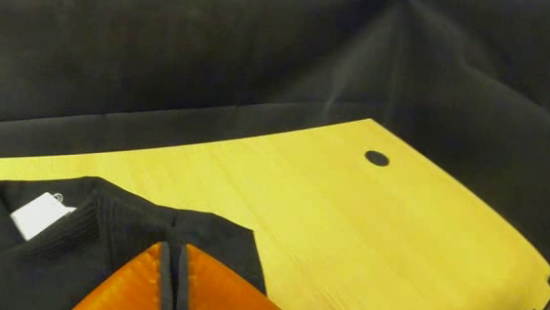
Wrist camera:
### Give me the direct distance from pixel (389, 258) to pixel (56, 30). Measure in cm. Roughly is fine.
65

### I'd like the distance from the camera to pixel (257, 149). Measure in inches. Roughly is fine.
21

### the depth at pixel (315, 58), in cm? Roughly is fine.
74

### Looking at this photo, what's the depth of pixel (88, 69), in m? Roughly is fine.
0.46

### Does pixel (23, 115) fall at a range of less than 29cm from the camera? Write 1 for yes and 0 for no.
0

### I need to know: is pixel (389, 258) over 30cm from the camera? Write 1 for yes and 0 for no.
1

